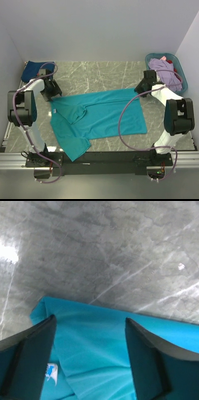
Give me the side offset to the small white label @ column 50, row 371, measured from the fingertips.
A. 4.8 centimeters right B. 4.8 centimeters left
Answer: B. 4.8 centimeters left
